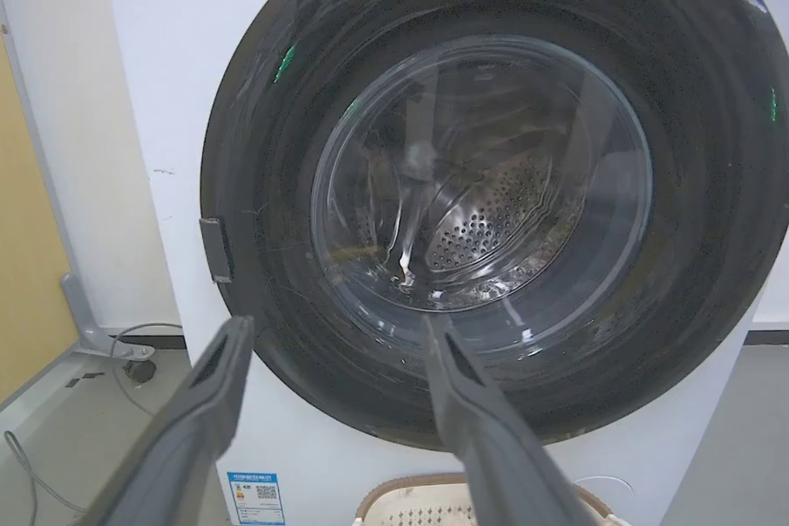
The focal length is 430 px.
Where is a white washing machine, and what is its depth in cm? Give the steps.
Location: (502, 164)
Edges: (169, 264), (771, 264)
Size in the image = 771 - 169 = 602 px
Real size ~ 55.1 cm
Depth = focal length * real size / size in the image = 430 * 55.1 / 602 = 39.4 cm
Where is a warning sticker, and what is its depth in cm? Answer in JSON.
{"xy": [255, 487], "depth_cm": 59.0}
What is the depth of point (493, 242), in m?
0.464
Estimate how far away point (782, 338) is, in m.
1.006
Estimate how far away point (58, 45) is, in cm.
84.5
